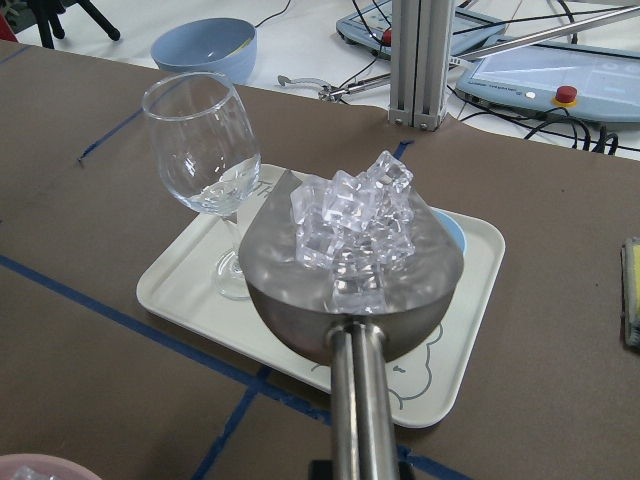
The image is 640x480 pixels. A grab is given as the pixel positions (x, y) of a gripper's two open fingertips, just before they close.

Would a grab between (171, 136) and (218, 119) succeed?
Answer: No

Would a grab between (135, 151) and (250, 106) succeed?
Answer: Yes

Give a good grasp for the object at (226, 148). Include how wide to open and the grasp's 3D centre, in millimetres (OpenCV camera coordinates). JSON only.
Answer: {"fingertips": [[138, 149], [259, 114]], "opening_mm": 90, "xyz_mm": [-88, -78, 335]}

